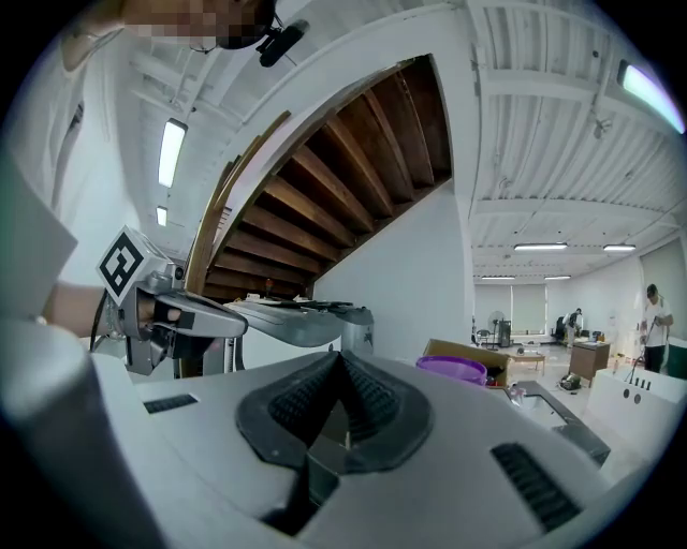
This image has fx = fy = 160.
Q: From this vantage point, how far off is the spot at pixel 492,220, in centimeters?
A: I'd estimate 208.1 centimeters.
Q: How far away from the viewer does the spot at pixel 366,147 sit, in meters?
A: 1.044 meters or so.
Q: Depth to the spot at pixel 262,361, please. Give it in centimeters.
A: Depth: 52.4 centimeters.
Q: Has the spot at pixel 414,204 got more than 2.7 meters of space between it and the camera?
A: No.
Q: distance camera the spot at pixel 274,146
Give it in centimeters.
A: 113.2 centimeters.
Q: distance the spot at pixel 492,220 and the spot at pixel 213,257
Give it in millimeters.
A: My estimate is 3767 millimeters.
